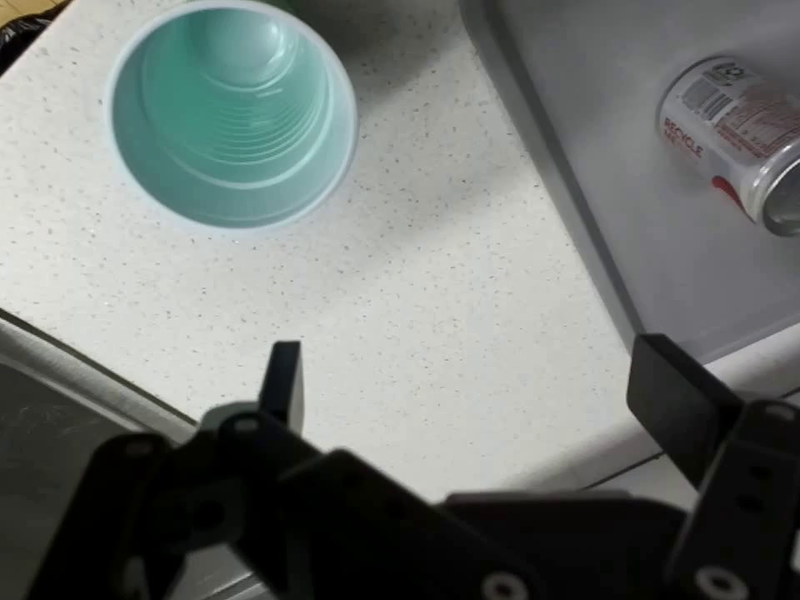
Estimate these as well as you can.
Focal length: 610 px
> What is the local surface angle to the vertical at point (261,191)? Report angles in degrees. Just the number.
10
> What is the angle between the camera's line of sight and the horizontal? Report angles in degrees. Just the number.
48
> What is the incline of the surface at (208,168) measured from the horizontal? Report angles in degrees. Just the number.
82
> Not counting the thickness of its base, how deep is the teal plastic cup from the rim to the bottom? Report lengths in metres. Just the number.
0.117
